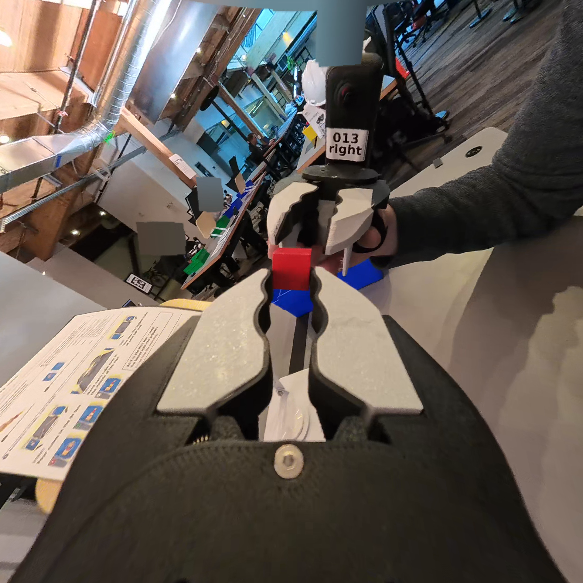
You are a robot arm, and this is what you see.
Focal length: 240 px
Please tell me the depth of the spot at pixel (144,135) as seen from the camera. 12.7 feet
Which is more close to camera, the spot at pixel (76,123) or the spot at pixel (482,225)? the spot at pixel (482,225)
Less than 2 feet from the camera: is that where the spot at pixel (501,288) is? Write 1 for yes and 0 for no. 1
Tell me whether the spot at pixel (463,239) is closer to the camera than the spot at pixel (58,45). Write 1 for yes and 0 for no. 1
How far does the camera sit from the spot at pixel (10,41)? 8.3 feet
